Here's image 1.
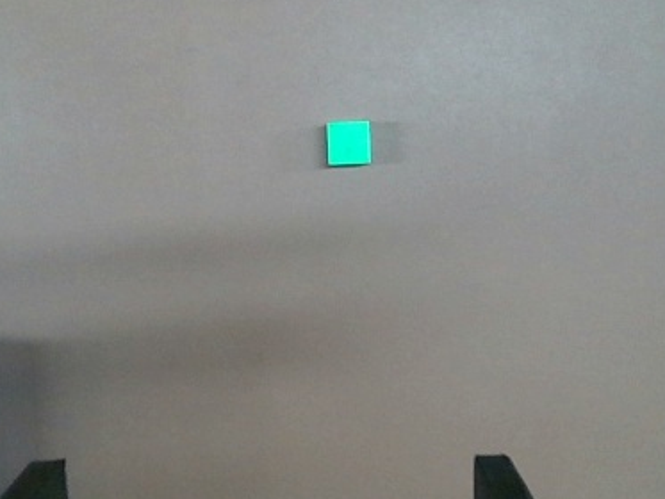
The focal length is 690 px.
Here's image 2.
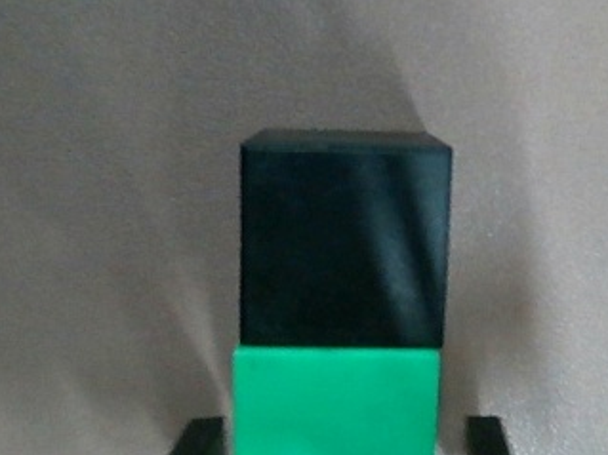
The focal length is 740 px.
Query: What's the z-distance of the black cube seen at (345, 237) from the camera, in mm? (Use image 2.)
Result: 118 millimeters
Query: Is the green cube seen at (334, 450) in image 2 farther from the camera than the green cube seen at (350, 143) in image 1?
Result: no
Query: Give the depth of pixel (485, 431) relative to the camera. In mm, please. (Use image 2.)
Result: 147 millimeters
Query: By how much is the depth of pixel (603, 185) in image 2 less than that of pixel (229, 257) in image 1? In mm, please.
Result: 466 millimeters
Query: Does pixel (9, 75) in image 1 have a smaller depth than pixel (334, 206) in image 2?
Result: no
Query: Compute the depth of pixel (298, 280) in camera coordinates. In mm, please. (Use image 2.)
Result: 119 millimeters
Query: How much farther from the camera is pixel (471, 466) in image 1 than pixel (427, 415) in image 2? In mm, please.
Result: 519 millimeters
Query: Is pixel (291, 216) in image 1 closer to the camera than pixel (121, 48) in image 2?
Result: no
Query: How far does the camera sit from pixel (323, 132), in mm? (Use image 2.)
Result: 149 millimeters
